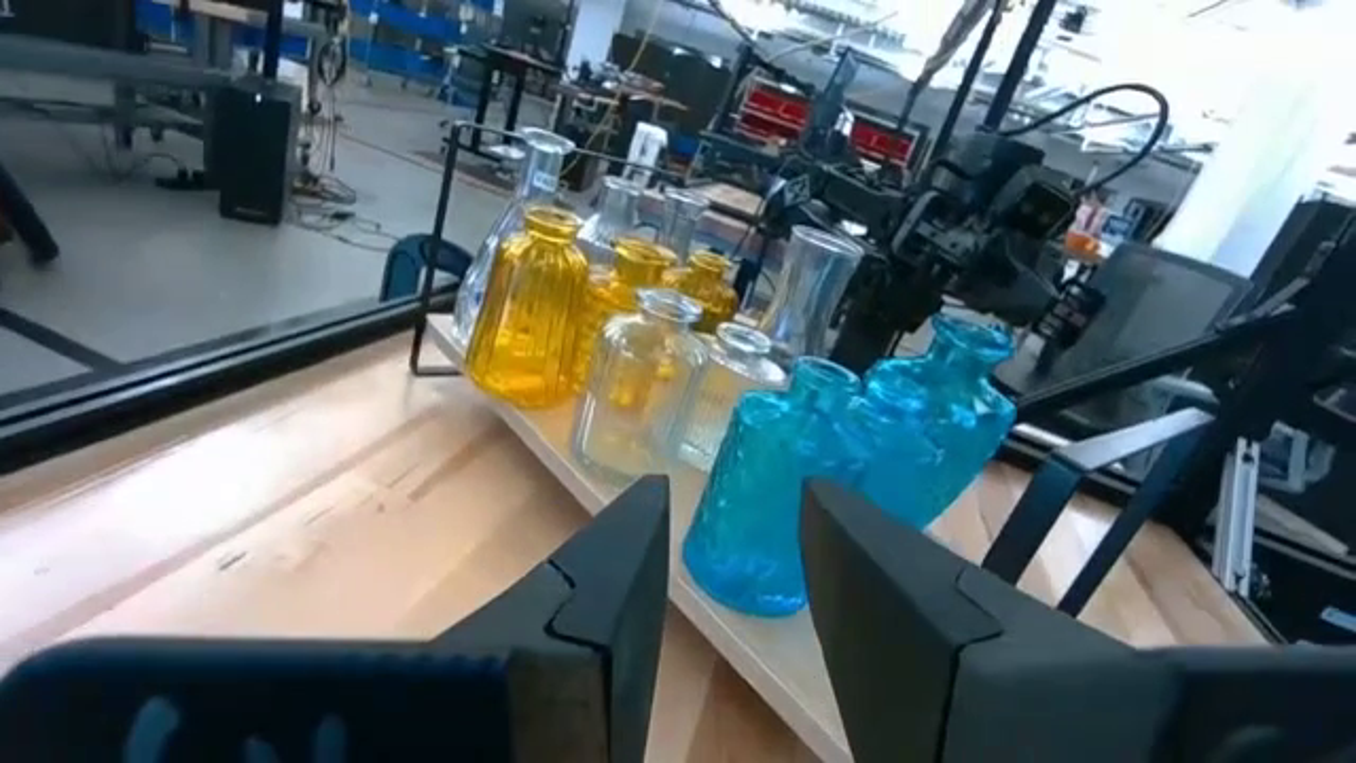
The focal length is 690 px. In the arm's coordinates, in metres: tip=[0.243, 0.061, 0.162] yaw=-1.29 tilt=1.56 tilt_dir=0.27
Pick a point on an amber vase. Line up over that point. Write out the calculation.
Amber vase: pixel (520, 357)
Going straight down, the gripper lands: below the image
Gap right in the image: about -0.081 m
Gap up in the image: about 0.285 m
Image right, in the arm's axes = (cos(yaw), sin(yaw)) = (cos(-1.29), sin(-1.29)) = (0.277, -0.961)
Image up, in the arm's axes = (-sin(yaw), cos(yaw)) = (0.961, 0.277)
Move = gap right * image right + gap up * image up = -0.081 * (0.277, -0.961) + 0.285 * (0.961, 0.277) = (0.251, 0.157) m
Target = tip + move = (0.243, 0.061) + (0.251, 0.157) = (0.494, 0.218) m
Length of the move = sqrt(0.251^2 + 0.157^2) = 0.296 m
Lined up already (within 0.02 m)? 0.296 >= 0.02, so no
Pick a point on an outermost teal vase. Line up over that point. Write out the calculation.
Outermost teal vase: pixel (789, 444)
Going straight down, the gripper lands: below the image
Gap right in the image: about 0.052 m
Gap up in the image: about 0.164 m
Image right, in the arm's axes = (cos(yaw), sin(yaw)) = (cos(-1.29), sin(-1.29)) = (0.277, -0.961)
Image up, in the arm's axes = (-sin(yaw), cos(yaw)) = (0.961, 0.277)
Move = gap right * image right + gap up * image up = 0.052 * (0.277, -0.961) + 0.164 * (0.961, 0.277) = (0.172, -0.005) m
Target = tip + move = (0.243, 0.061) + (0.172, -0.005) = (0.415, 0.056) m
Length of the move = sqrt(0.172^2 + (-0.005)^2) = 0.172 m
Lined up already (within 0.02 m)? 0.172 >= 0.02, so no
